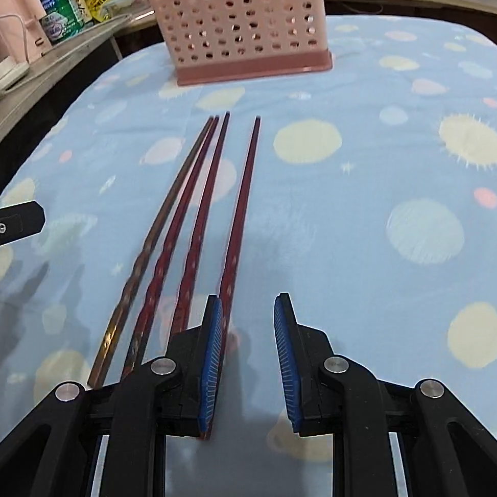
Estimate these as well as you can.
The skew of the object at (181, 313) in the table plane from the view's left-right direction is 84°.
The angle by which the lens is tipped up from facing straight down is 36°.
